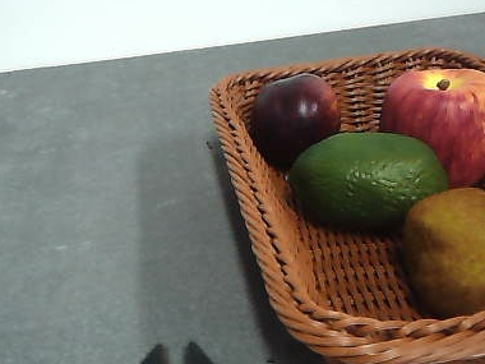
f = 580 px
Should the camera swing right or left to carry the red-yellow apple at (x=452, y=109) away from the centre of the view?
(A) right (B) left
(B) left
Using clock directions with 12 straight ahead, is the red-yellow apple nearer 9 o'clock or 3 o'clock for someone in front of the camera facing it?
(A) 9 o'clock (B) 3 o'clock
(A) 9 o'clock
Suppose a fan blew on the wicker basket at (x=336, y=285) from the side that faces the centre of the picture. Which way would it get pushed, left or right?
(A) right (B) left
(A) right
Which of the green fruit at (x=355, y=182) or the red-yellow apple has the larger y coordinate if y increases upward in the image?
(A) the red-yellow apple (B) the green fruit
(A) the red-yellow apple
